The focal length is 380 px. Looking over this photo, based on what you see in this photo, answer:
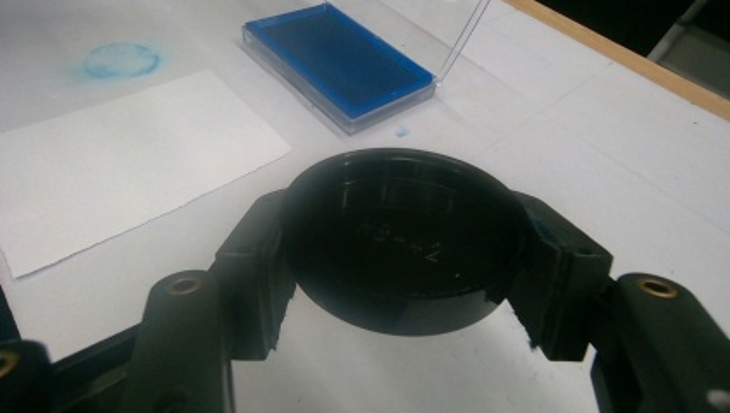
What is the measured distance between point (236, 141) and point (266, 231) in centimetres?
17.3

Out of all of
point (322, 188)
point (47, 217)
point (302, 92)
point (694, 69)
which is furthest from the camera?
point (694, 69)

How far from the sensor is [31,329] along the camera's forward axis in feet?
0.501

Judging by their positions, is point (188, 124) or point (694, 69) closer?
point (188, 124)

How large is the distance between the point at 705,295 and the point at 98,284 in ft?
1.044

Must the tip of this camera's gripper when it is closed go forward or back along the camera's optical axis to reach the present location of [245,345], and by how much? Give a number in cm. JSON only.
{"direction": "back", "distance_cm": 3.9}

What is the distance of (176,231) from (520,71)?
312mm

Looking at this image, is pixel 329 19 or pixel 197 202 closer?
pixel 197 202

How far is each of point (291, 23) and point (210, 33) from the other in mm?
67

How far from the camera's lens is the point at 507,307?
0.621 feet

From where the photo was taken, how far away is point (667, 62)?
1.384 m

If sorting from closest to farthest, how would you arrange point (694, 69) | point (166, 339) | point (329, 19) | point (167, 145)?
point (166, 339)
point (167, 145)
point (329, 19)
point (694, 69)

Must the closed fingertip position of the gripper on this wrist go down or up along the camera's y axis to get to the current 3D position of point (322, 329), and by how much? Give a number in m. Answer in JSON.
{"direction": "down", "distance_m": 0.050}

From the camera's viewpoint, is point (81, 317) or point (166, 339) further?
point (81, 317)

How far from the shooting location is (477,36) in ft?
1.210

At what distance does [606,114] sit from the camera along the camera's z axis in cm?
31.5

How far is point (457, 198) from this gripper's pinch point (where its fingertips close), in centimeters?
2.2

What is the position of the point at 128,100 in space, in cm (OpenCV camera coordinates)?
(-15.5, -6.9, 24.4)

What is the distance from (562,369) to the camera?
17.4cm

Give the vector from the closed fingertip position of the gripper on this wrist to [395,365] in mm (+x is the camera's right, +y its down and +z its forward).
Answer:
(5, 64, 52)

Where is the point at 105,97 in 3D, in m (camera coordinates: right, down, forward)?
(-0.169, -0.071, 0.243)

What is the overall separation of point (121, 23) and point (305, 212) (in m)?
0.303

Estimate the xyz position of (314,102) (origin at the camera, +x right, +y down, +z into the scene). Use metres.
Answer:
(-0.036, -0.074, 0.266)

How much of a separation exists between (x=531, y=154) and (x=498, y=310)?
0.432 ft

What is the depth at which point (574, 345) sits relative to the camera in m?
0.076

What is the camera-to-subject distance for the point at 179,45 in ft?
0.950

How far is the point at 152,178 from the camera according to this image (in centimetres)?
20.8
